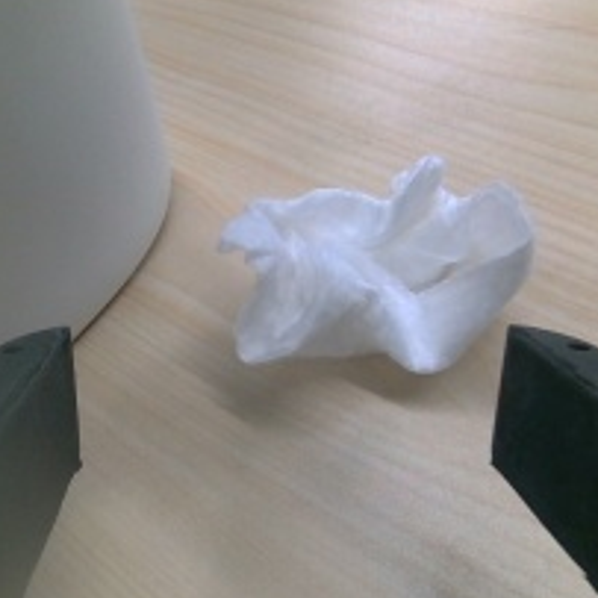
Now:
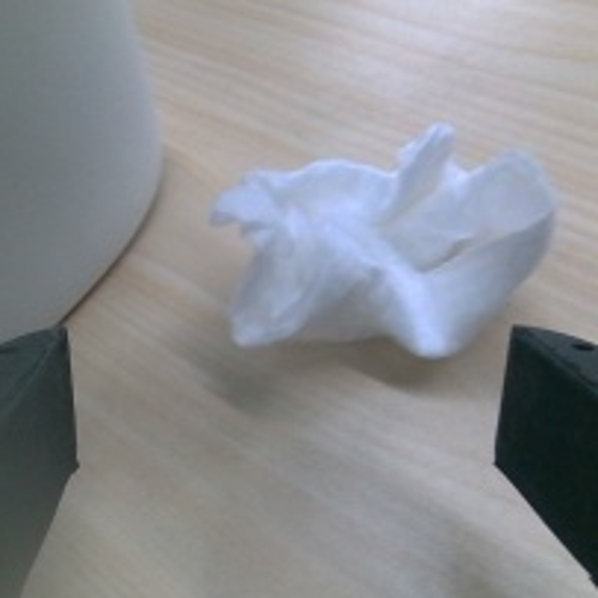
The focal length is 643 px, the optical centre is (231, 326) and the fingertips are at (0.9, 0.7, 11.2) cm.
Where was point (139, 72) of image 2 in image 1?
[148, 97]
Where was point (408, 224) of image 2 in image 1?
[401, 248]
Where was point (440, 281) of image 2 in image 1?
[431, 301]
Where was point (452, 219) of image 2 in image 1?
[441, 244]
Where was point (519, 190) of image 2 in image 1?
[503, 218]
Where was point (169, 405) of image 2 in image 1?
[178, 417]
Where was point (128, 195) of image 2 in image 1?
[137, 219]
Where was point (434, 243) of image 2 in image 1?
[425, 266]
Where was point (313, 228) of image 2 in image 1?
[312, 253]
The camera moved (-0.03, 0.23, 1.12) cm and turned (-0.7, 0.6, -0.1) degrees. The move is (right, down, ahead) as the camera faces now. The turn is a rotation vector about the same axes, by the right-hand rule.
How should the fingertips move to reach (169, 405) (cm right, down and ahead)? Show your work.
Match in image 1: (178, 417)
Lens distortion: small
Without the rotation = (178, 417) rotated by (0.7, -0.6, 0.1) degrees = (171, 409)
Parallax in y = 409 - 405 = 4 px, too small to triangulate
Depth by eye ≈ 16.4 cm
Right of the camera = (x - centre x) * depth / focal length = (169 - 231) * 16.4 / 643 = -1.6 cm
Down from the camera = (y - centre y) * depth / focal length = (405 - 326) * 16.4 / 643 = 2.0 cm
From the fingertips = (right, down, depth) - fingertips = (-1.6, 2.0, 16.4) - (0.9, 0.7, 11.2) = (-2.5, 1.3, 5.2) cm
Would the fingertips close on that exact spot? no
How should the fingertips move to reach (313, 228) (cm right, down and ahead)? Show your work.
Match in image 1: (312, 253)
Lens distortion: small
Without the rotation = (312, 253) rotated by (0.7, -0.6, 0.1) degrees = (305, 245)
Parallax in y = 245 - 228 = 17 px
Pixels from centre = 245 - 326 = -81 px
Depth = (focal length * move down - pixels from centre * move ahead) / parallax = (643 * 0.23 - (-81) * 1.12) / 17 = (147.89 - (-90.72)) / 17 = 238.61 / 17 = 14.0 cm
Right of the camera = (x - centre x) * depth / focal length = (313 - 231) * 14.0 / 643 = 1.8 cm
Down from the camera = (y - centre y) * depth / focal length = (228 - 326) * 14.0 / 643 = -2.1 cm
From the fingertips = (right, down, depth) - fingertips = (1.8, -2.1, 14.0) - (0.9, 0.7, 11.2) = (0.9, -2.8, 2.8) cm
Would the fingertips close on that exact spot? no
